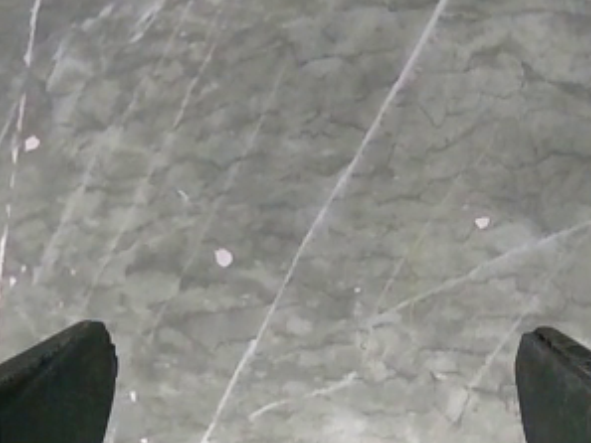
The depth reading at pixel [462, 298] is 0.241 metres.
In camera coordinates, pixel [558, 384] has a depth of 0.119 metres.
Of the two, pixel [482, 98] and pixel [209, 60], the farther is pixel [209, 60].
